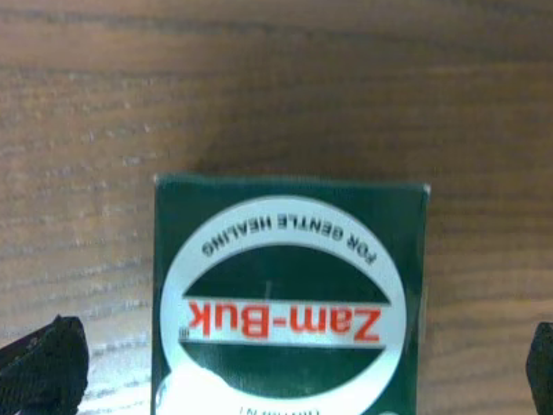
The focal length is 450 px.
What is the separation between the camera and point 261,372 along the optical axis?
102mm

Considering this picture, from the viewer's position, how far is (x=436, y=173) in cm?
12.3

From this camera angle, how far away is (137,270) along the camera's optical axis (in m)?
0.130

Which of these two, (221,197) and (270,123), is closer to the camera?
(221,197)

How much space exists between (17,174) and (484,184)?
132mm

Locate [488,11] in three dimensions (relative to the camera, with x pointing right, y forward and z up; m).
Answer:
(0.059, 0.119, 0.055)

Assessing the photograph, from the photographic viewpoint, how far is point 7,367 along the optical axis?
0.249ft

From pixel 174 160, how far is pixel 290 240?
0.154ft

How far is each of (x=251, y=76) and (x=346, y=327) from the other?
0.072 m

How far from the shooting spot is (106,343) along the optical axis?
0.133m

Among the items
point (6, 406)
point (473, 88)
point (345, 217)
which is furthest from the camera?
point (473, 88)

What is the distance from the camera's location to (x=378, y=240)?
3.90 inches

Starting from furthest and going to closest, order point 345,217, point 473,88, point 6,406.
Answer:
point 473,88 → point 345,217 → point 6,406

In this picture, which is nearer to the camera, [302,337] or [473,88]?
[302,337]

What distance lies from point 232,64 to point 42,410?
0.302ft

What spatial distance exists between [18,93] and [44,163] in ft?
0.069

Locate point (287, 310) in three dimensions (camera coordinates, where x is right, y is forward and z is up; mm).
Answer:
(3, 100, -23)

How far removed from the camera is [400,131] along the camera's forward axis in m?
0.123

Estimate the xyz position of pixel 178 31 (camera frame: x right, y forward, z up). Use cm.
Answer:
(-2.7, 12.5, 4.9)

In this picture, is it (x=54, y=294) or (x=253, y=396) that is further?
(x=54, y=294)

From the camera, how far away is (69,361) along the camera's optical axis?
3.71 inches

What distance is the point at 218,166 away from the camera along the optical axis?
0.127 meters
